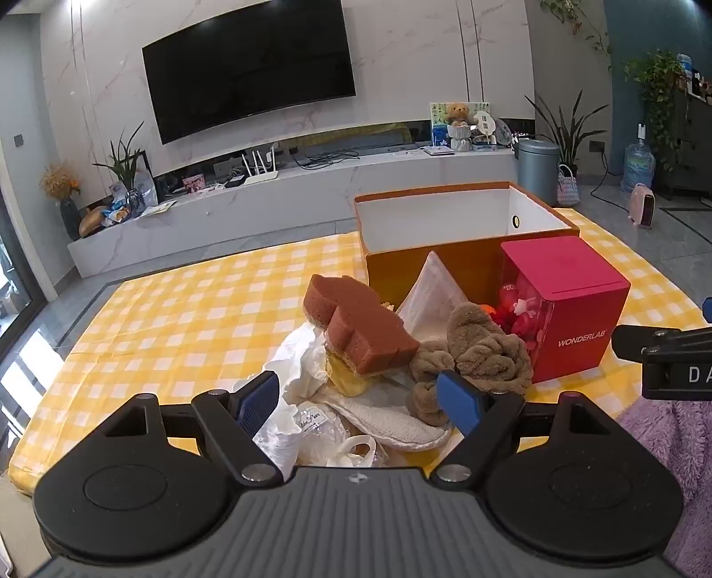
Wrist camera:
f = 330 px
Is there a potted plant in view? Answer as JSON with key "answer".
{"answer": "yes"}

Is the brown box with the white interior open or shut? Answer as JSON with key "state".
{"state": "open"}

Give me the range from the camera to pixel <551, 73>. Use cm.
About 152.2 centimetres from the camera.

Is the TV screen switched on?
No, the TV screen is dark.

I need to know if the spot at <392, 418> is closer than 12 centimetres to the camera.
nope

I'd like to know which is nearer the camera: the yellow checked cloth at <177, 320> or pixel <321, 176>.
The closer one is the yellow checked cloth at <177, 320>.

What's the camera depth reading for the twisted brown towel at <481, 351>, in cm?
Roughly 28.9 centimetres from the viewpoint.

